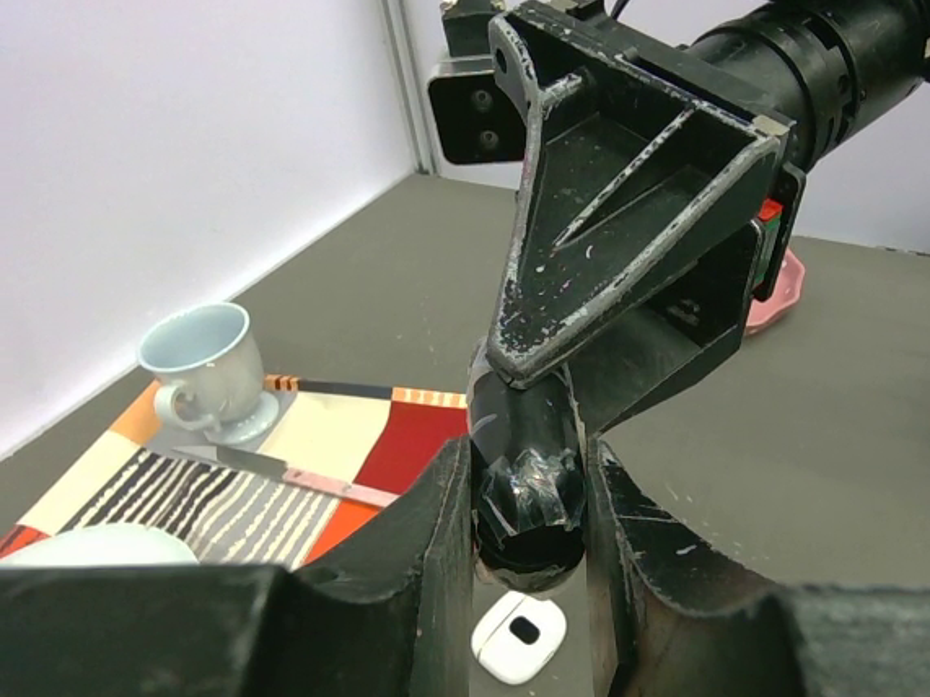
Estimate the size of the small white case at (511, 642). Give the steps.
True size ≈ 5.2 cm
Opposite edges: (486, 668), (551, 602)
Size in pixels = √((551 - 486)² + (668 - 602)²) = 93 px
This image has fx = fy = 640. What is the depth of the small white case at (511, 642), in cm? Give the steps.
Depth = focal length × true size / size in pixels = 640 × 5.2 / 93 = 35.8 cm
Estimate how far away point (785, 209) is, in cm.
17.4
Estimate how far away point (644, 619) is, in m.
0.061
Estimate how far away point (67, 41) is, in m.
0.543
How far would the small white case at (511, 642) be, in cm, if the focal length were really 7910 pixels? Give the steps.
Depth = focal length × true size / size in pixels = 7910 × 5.2 / 93 = 442.3 cm
